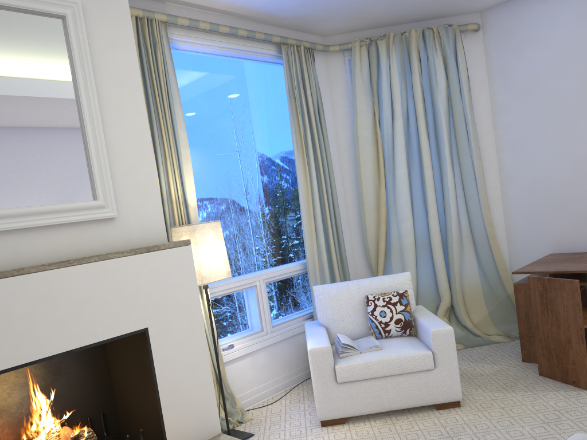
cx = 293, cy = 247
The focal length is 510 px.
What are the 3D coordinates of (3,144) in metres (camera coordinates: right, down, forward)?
(-1.12, -0.40, 1.95)

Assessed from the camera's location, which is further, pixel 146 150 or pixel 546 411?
pixel 546 411

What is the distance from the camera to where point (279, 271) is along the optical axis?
3.49 metres

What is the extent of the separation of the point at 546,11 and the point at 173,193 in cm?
291

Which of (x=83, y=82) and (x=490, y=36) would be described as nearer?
(x=83, y=82)

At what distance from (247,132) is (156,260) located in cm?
146

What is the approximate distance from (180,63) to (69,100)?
3.65 feet

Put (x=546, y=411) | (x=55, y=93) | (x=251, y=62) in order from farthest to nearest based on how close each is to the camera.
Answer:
(x=251, y=62), (x=546, y=411), (x=55, y=93)

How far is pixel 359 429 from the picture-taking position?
106 inches

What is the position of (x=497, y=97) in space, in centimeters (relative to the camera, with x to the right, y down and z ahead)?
(157, -116, 392)

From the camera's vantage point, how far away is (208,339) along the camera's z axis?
294cm

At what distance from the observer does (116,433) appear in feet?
8.48

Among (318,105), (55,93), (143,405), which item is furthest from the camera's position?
(318,105)

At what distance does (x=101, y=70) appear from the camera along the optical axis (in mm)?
2257

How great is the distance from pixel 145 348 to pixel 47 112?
42.4 inches

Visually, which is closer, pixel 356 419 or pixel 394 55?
pixel 356 419

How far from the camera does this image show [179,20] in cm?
292

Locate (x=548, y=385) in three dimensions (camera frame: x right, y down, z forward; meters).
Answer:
(1.45, 0.79, 2.89)

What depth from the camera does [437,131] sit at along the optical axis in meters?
3.87

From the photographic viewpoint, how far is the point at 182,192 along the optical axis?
2.89 m

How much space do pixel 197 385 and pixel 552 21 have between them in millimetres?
3410

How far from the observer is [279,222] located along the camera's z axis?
3619mm

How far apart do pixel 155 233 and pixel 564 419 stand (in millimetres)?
2171
